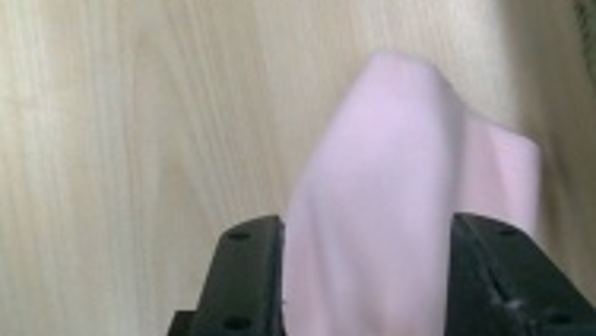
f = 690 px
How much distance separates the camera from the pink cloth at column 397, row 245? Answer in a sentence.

I'd estimate 19.8 centimeters.

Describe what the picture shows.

A gripper with two black fingers has a piece of pink fabric between them, above a light wood-grain surface.

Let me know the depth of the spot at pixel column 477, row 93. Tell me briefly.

Somewhere near 20.8 centimeters.

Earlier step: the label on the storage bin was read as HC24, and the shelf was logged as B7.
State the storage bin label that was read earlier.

HC24

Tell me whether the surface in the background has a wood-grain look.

Yes, it does

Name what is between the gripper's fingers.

A pink cloth

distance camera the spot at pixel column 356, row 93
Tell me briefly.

Maybe 21.0 centimeters.

